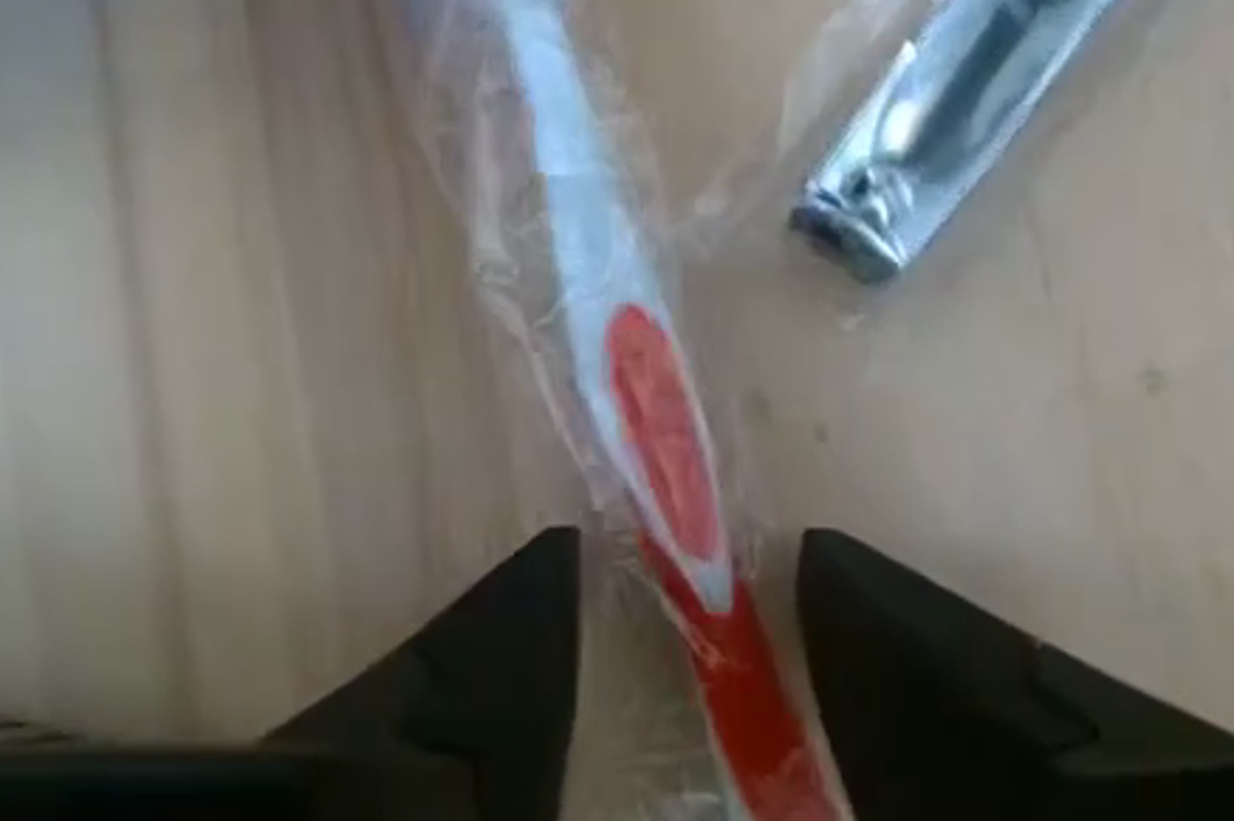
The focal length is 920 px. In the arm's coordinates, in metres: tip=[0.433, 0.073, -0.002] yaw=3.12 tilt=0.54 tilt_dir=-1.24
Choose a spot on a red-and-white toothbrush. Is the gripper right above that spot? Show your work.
Red-and-white toothbrush: pixel (619, 368)
Going straight down, the gripper lands at: (696, 577)
Gap right in the picture ≈ -0.009 m
Gap up in the picture ≈ 0.026 m
Picture right, in the arm's axes = (cos(yaw), sin(yaw)) = (cos(3.12), sin(3.12)) = (-1.000, 0.022)
Picture up, in the arm's axes = (-sin(yaw), cos(yaw)) = (-0.022, -1.000)
Move = gap right × picture right + gap up × picture up = -0.009 × (-1.000, 0.022) + 0.026 × (-0.022, -1.000) = (0.008, -0.026) m
Goal = tip + move = (0.433, 0.073) + (0.008, -0.026) = (0.441, 0.047) m
Length of the move = √(0.008² + (-0.026)²) = 0.027 m
Lined up (within 0.02 m)? 0.027 ≥ 0.02, so no
